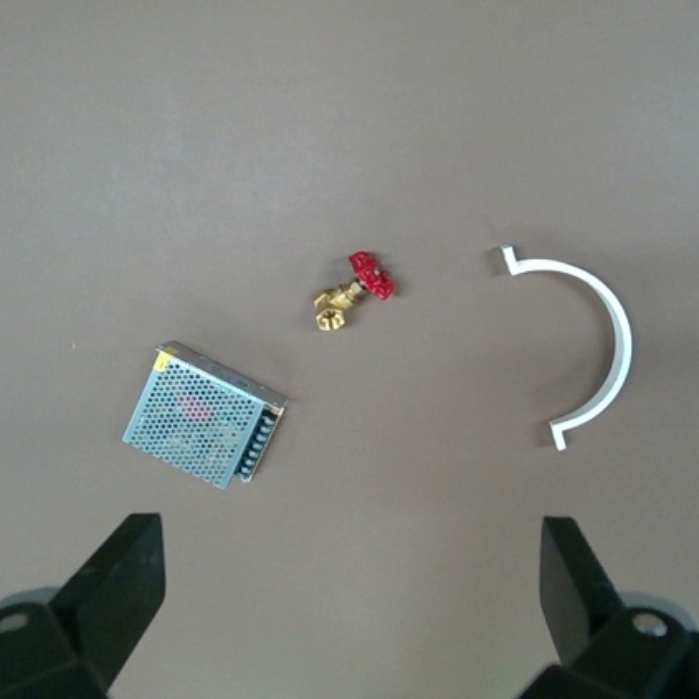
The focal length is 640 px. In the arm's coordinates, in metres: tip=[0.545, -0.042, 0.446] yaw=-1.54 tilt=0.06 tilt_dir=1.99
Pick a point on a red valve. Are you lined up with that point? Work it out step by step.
Red valve: at (370, 273)
Where the gripper would land: (406, 322)
Offset right in the image ≈ -0.029 m
Offset up in the image ≈ 0.050 m
Image right, in the arm's axes = (cos(yaw), sin(yaw)) = (cos(-1.54), sin(-1.54)) = (0.031, -1.000)
Image up, in the arm's axes = (-sin(yaw), cos(yaw)) = (1.000, 0.031)
Move = offset right · image right + offset up · image up = -0.029 · (0.031, -1.000) + 0.050 · (1.000, 0.031) = (0.049, 0.031) m
Goal = tip + move = (0.545, -0.042) + (0.049, 0.031) = (0.594, -0.011) m
Length of the move = √(0.049² + 0.031²) = 0.058 m
Lined up (within 0.02 m)? 0.058 ≥ 0.02, so no
